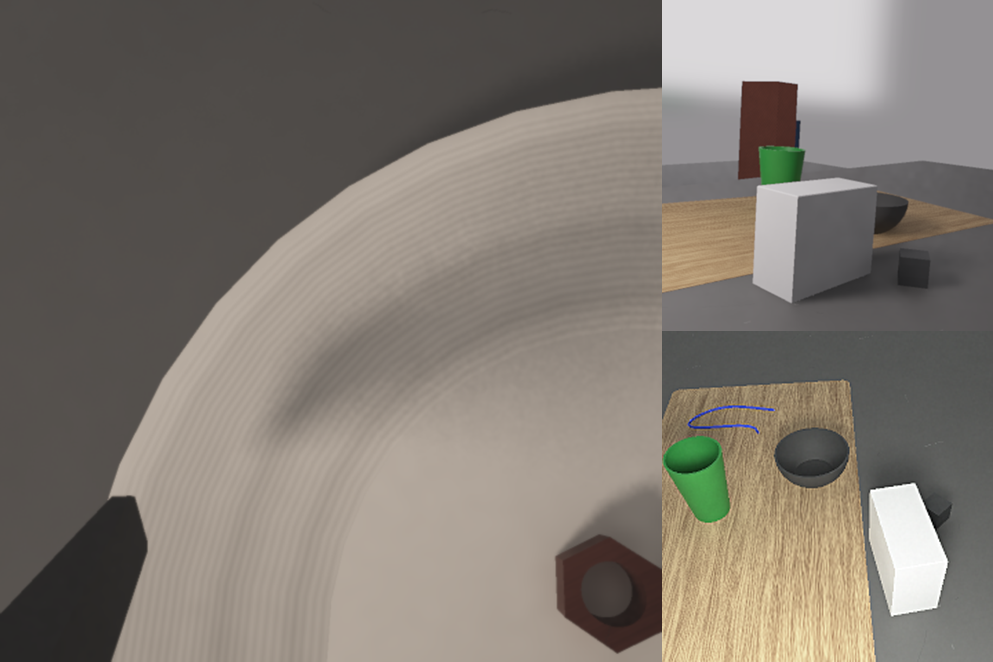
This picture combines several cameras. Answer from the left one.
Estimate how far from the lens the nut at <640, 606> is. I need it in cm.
12cm
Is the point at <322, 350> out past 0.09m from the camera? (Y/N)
Y
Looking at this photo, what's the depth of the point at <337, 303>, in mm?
146mm
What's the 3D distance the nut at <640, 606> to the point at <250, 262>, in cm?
13cm
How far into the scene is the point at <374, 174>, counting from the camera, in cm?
15cm
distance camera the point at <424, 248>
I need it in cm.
15cm
